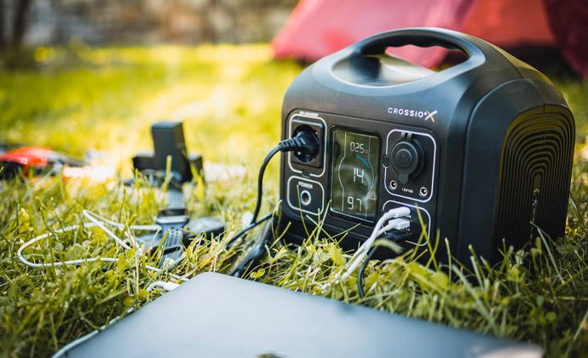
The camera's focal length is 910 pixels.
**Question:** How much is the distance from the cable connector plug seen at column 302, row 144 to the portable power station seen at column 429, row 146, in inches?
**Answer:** 6.1

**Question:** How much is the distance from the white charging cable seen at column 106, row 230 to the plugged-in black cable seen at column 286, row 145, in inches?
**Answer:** 8.2

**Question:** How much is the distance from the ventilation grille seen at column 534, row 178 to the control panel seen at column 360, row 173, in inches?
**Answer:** 6.7

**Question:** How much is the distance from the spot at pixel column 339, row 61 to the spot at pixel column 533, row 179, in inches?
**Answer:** 9.8

